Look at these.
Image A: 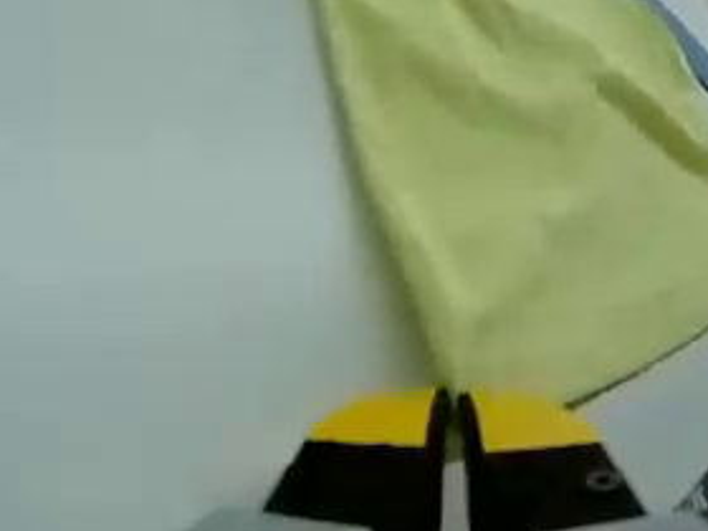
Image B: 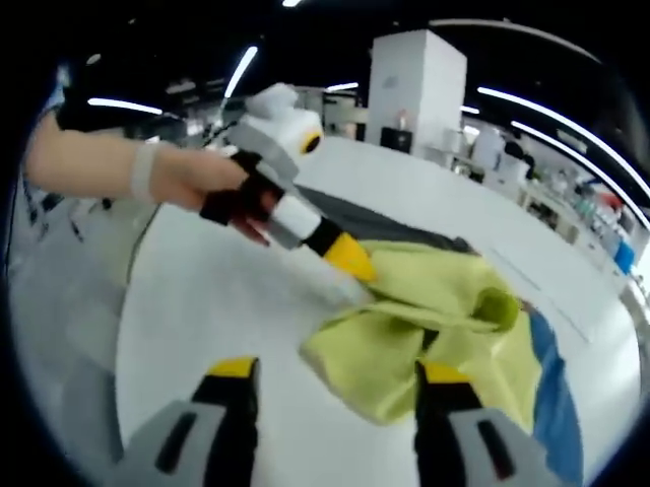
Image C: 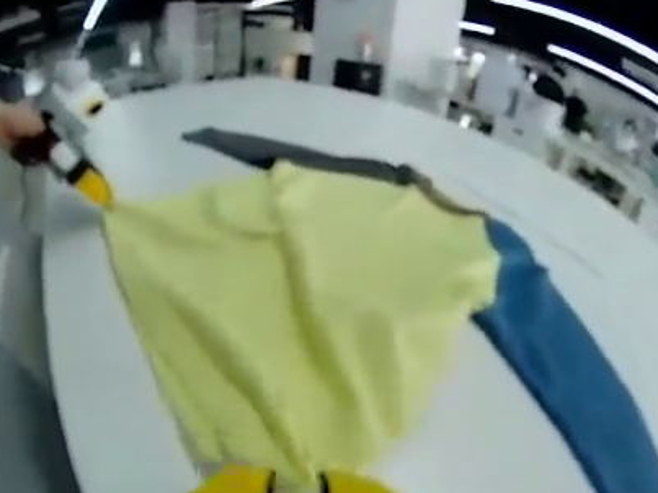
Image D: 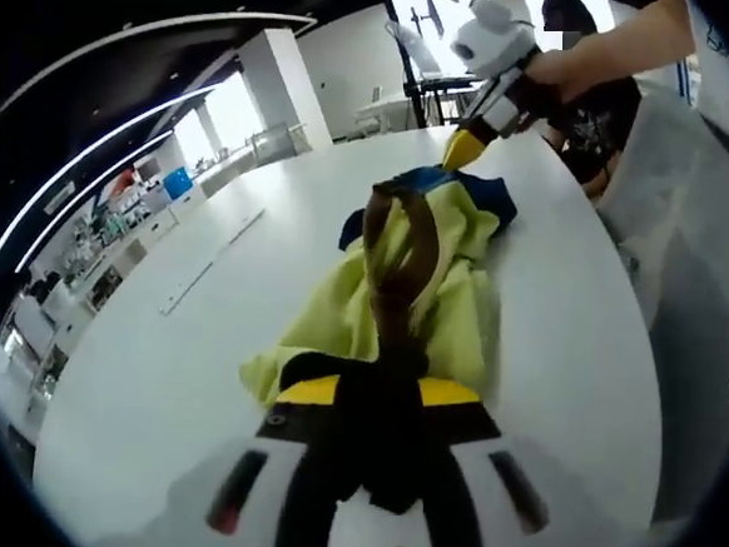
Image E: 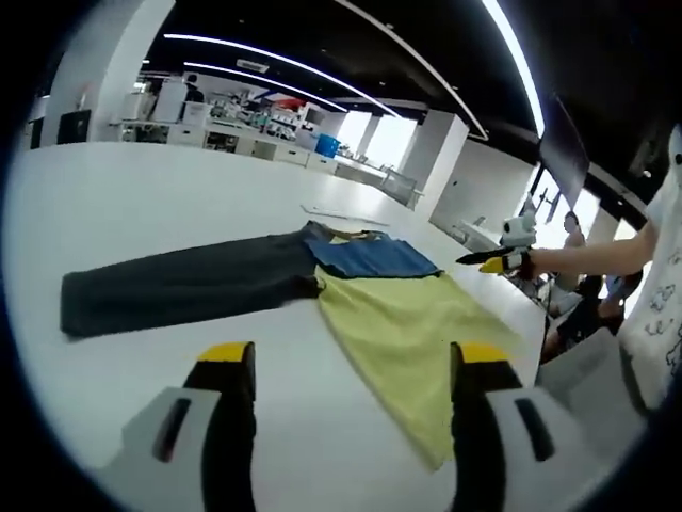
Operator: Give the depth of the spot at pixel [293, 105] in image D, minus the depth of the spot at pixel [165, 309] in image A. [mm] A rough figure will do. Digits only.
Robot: 3502
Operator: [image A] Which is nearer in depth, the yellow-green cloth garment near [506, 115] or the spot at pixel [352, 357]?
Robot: spot at pixel [352, 357]
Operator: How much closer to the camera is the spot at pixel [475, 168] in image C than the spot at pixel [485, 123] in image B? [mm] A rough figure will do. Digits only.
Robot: 2843
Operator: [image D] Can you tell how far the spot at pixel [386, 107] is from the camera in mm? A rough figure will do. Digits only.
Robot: 1954
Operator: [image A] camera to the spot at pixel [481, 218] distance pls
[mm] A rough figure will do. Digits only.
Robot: 176
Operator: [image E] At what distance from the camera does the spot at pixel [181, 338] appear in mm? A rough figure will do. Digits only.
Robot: 135
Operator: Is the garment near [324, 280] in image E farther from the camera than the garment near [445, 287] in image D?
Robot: Yes
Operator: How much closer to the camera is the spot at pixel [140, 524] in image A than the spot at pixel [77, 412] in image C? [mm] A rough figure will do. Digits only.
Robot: 50
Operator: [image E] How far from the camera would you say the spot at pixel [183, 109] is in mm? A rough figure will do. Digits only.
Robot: 1344
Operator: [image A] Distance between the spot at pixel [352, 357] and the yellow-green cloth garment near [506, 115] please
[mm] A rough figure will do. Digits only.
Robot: 123
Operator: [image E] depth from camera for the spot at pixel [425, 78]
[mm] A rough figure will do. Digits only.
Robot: 3065
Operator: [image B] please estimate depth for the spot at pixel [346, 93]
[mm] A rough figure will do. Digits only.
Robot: 4197
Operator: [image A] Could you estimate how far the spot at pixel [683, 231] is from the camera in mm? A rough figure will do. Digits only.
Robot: 246
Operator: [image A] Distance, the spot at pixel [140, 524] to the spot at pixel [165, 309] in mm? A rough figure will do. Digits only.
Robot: 49
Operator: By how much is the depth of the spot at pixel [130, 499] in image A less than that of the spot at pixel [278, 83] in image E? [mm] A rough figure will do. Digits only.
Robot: 4693
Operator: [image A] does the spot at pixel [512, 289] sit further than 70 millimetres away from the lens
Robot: Yes
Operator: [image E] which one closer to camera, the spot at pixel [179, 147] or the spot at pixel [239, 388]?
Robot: spot at pixel [239, 388]
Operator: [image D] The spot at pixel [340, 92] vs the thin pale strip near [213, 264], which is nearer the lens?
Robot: thin pale strip near [213, 264]
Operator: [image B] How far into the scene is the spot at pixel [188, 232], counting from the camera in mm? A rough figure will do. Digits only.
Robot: 296
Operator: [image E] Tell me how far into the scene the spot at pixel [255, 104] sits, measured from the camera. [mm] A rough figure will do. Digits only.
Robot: 4748
